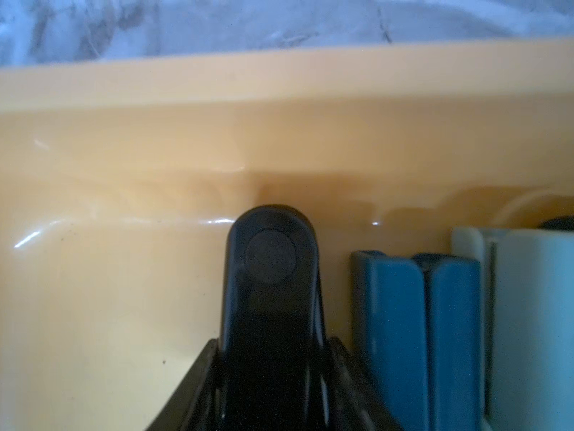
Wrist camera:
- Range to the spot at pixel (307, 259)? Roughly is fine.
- 8 centimeters
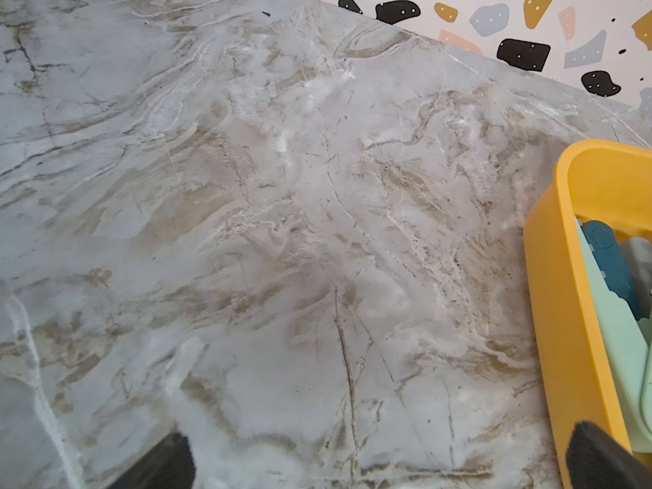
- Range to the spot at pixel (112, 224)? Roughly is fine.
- 25 centimeters
